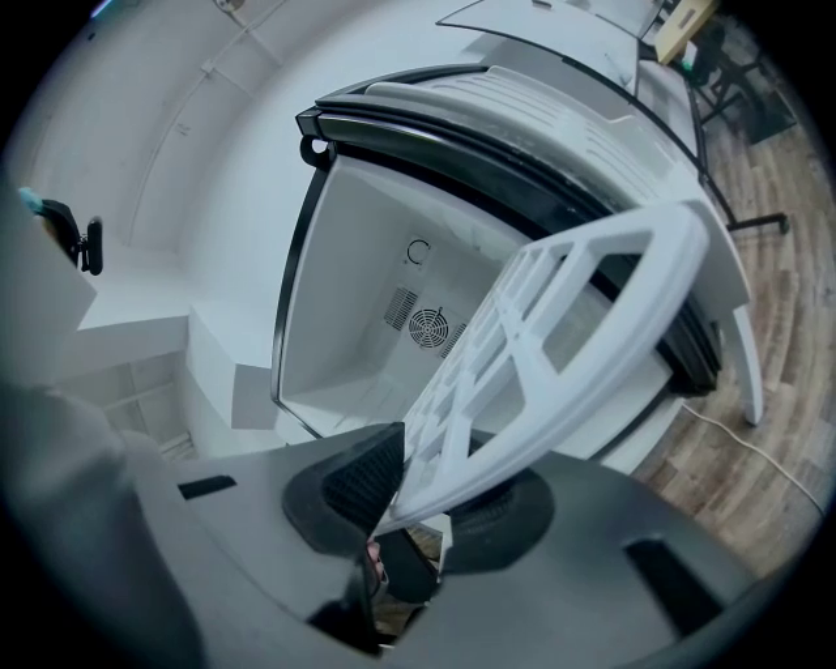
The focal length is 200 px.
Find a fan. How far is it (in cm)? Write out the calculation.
Position in the image: (427, 326)
Edge pixels: (409, 330), (447, 327)
Span in the image = √((447 - 409)² + (330 - 327)²) = 38 px
Real span ≈ 7.8 cm
Distance from the camera = focal length · real span / span in the image = 200 · 7.8 / 38 = 41.1 cm
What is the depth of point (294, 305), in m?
0.217
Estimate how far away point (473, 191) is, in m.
0.127
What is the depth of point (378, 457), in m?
0.082
